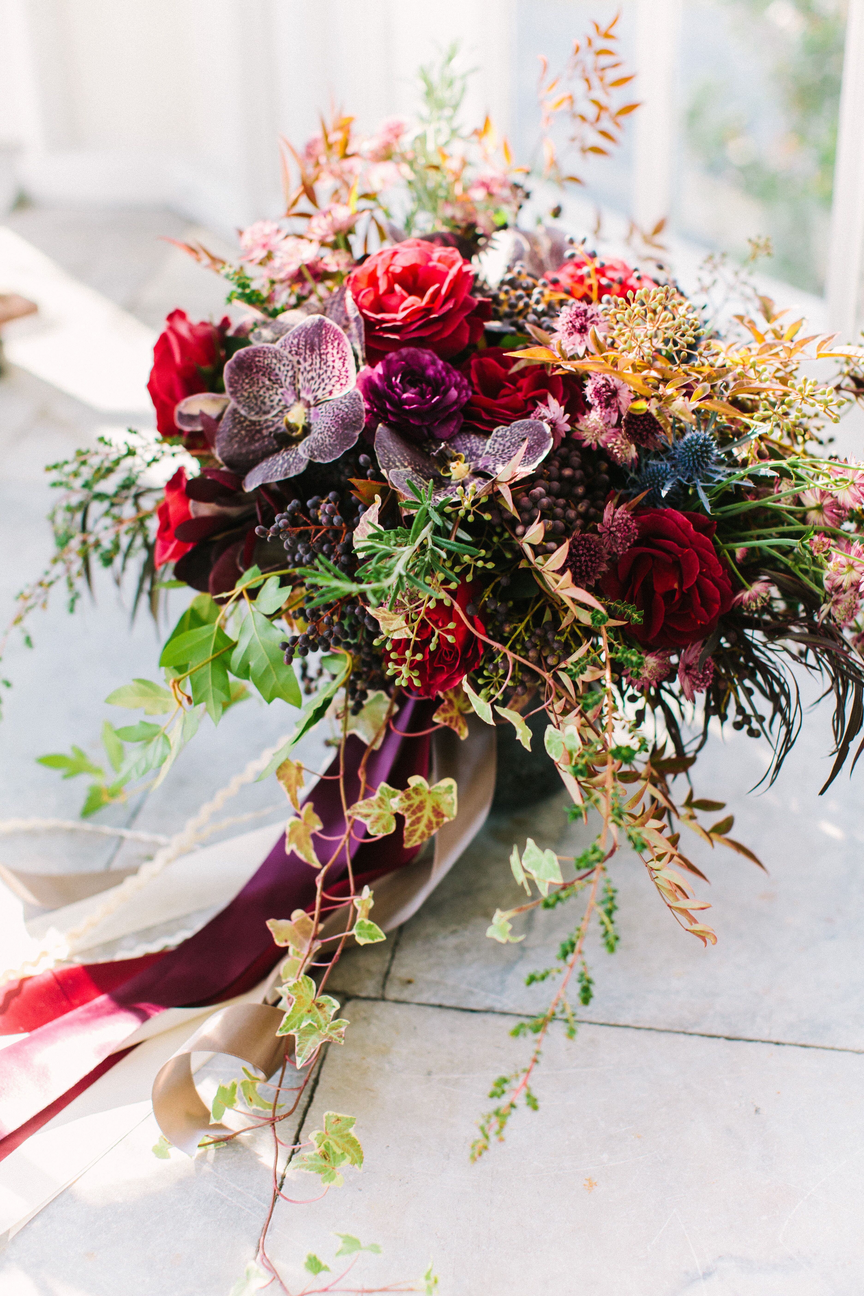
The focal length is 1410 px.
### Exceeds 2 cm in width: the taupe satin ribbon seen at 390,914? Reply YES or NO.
YES

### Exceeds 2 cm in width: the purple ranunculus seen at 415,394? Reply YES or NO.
YES

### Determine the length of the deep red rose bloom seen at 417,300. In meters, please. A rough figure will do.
0.07 m

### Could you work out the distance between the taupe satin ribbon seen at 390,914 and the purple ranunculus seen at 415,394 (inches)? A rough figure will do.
12 in

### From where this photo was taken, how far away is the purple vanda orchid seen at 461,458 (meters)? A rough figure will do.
0.68 m

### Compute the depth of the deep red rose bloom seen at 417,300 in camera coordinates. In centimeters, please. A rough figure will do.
71 cm

